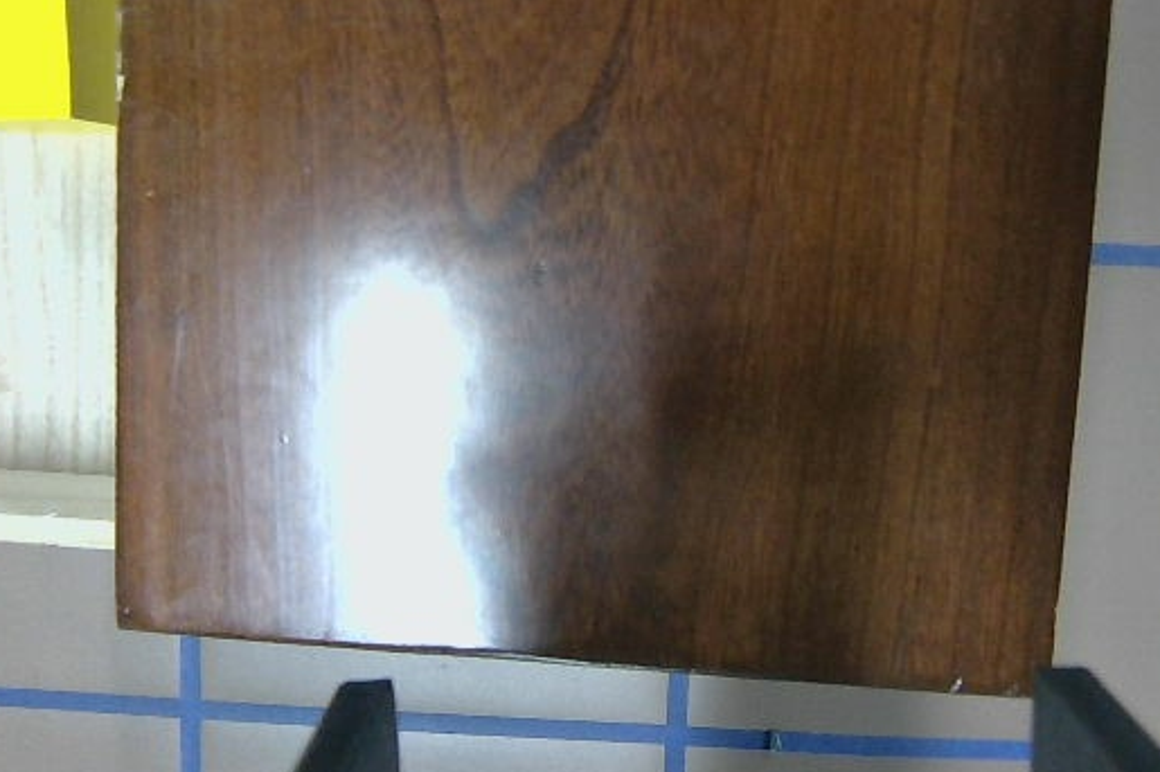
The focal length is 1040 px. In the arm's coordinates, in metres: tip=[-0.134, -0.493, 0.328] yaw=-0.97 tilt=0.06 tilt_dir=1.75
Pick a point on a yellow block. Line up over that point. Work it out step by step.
Yellow block: pixel (16, 28)
Going straight down, the gripper lands at: (696, 498)
Offset right in the image ≈ -0.230 m
Offset up in the image ≈ 0.144 m
Image right, in the arm's axes = (cos(yaw), sin(yaw)) = (cos(-0.97), sin(-0.97)) = (0.565, -0.825)
Image up, in the arm's axes = (-sin(yaw), cos(yaw)) = (0.825, 0.565)
Move = offset right · image right + offset up · image up = -0.230 · (0.565, -0.825) + 0.144 · (0.825, 0.565) = (-0.011, 0.271) m
Target = tip + move = (-0.134, -0.493) + (-0.011, 0.271) = (-0.145, -0.222) m
Length of the move = √((-0.011)² + 0.271²) = 0.271 m
Already lined up (within 0.02 m)? 0.271 ≥ 0.02, so no
